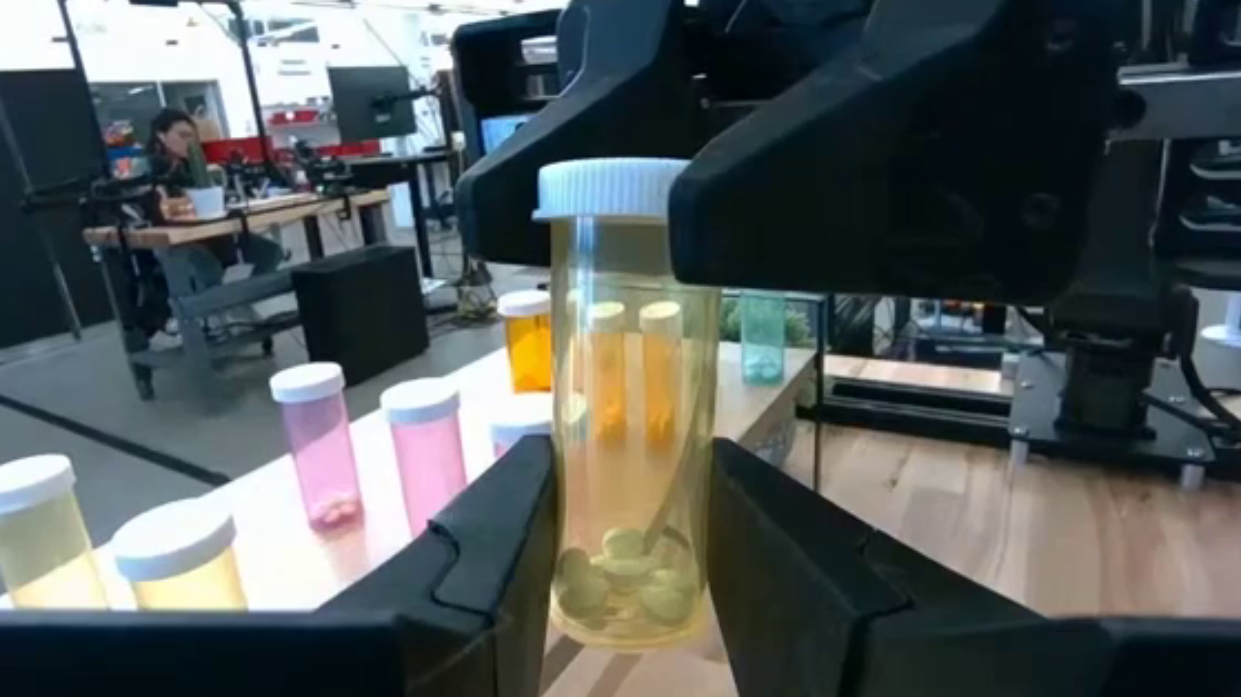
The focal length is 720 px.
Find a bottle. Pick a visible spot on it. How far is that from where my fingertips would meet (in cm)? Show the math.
Where the fingertips would meet: at (639, 474), depth: about 11.0 cm
Bottle: at (636, 320), depth: about 9.3 cm
Forward = object depth - fingertip depth = 9.3 - 11.0 = -1.7 cm
Right of the fingertips: about -0.2 cm
Down from the fingertips: about -2.3 cm
Distance = sqrt(forward^2 + right^2 + down^2) = sqrt((-1.7)^2 + (-0.2)^2 + (-2.3)^2) = 2.9 cm
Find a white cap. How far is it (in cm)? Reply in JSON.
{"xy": [18, 485], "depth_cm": 20.3}
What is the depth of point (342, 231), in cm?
429.0
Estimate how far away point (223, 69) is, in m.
4.482
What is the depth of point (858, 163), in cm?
9.0
